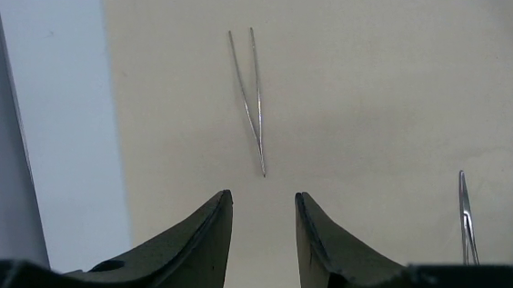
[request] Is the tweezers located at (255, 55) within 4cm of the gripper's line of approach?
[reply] No
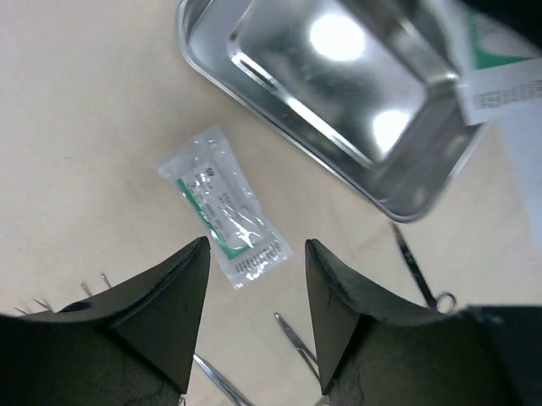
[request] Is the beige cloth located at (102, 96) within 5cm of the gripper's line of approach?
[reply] No
